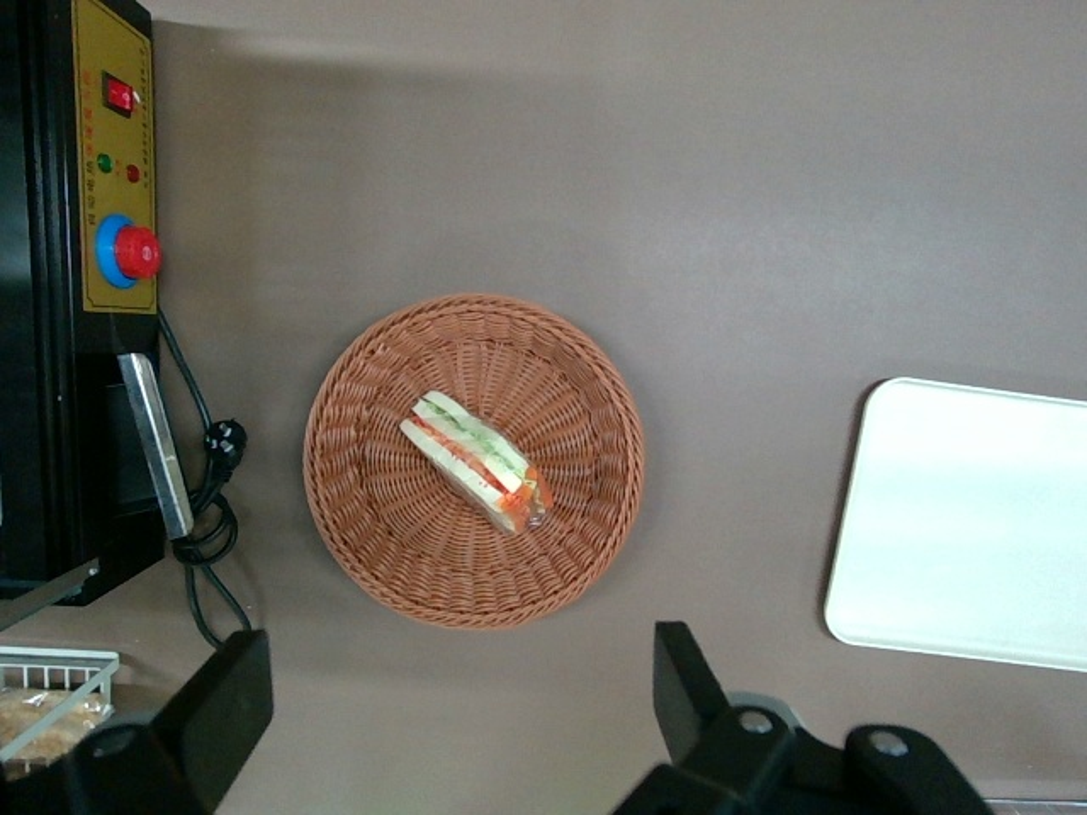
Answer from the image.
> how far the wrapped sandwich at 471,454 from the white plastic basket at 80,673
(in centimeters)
Approximately 45.4 centimetres.
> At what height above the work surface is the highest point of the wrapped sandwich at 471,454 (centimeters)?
Approximately 12.4 centimetres.
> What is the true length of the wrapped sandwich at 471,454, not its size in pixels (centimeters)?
Approximately 15.2 centimetres.
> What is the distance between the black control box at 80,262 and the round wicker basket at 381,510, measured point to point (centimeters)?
Approximately 30.3 centimetres.
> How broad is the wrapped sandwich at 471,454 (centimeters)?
Approximately 5.4 centimetres.
